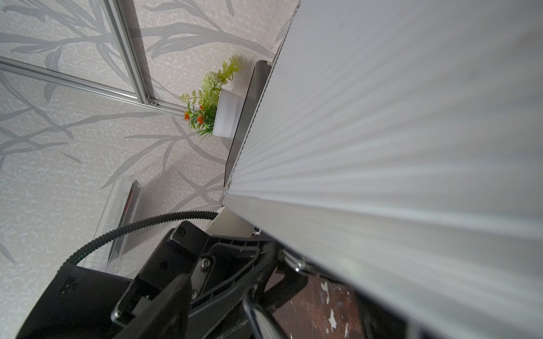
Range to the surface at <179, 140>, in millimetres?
About 815 mm from the camera.

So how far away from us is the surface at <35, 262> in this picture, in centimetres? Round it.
Around 58 cm.

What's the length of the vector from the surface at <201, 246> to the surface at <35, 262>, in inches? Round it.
31 in

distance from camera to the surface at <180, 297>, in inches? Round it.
It's about 3 in away.

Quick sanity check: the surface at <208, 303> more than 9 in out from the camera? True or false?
False.

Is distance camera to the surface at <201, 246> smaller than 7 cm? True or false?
False.

